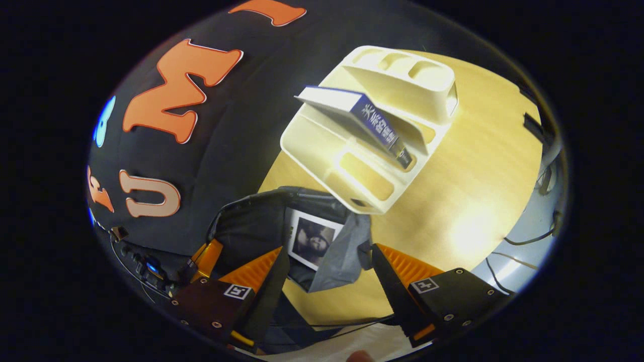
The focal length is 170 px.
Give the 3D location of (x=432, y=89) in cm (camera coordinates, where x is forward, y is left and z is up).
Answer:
(16.5, -17.4, 17.3)

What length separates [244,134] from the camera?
0.532m

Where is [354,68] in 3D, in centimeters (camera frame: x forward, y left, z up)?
(24.7, -6.7, 27.9)

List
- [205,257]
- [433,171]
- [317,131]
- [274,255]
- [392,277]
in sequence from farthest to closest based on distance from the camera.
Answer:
[317,131] → [433,171] → [205,257] → [274,255] → [392,277]

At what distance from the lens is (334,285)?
1.039 feet

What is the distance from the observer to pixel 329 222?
385 millimetres

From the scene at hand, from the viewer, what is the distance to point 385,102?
343mm

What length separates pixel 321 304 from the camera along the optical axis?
37.0 centimetres

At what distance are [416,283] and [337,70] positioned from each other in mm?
397

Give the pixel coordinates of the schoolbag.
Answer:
[251,226]

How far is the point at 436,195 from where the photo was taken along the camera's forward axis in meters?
0.258

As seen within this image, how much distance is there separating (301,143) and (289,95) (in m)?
0.327

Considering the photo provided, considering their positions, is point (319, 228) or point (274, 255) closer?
point (274, 255)

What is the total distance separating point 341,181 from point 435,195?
221 millimetres

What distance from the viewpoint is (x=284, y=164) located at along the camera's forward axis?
65.5cm

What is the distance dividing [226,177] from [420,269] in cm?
71.5

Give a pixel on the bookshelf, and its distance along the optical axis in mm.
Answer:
[323,141], 382 mm

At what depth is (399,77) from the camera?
0.640 feet

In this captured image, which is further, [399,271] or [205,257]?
[205,257]
